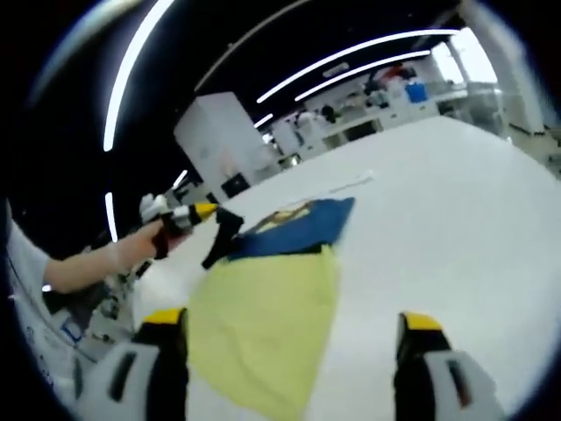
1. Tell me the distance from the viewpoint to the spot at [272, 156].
Roughly 267.0 centimetres.
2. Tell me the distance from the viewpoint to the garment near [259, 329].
Roughly 21.4 centimetres.
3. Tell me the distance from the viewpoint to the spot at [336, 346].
Roughly 14.7 centimetres.
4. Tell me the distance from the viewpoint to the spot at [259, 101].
Roughly 430.0 centimetres.
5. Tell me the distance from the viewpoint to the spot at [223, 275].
Roughly 39.3 centimetres.
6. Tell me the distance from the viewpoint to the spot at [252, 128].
Roughly 317.0 centimetres.
